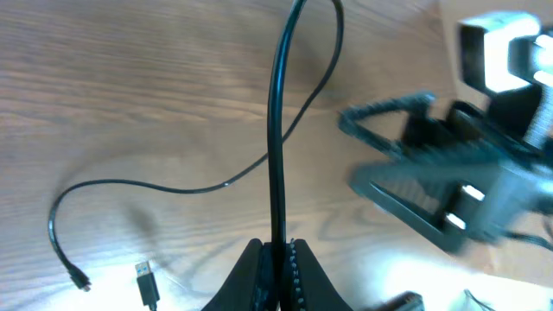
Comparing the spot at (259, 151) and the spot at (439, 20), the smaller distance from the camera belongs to the spot at (259, 151).
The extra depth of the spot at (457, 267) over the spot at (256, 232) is 268 millimeters.
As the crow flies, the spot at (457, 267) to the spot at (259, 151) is 611 millimeters.
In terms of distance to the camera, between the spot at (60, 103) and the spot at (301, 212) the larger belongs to the spot at (301, 212).
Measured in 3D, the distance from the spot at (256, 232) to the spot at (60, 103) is 303 millimeters.
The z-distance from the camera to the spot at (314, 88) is 531 millimeters.
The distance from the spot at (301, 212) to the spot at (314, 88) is 232 millimeters.
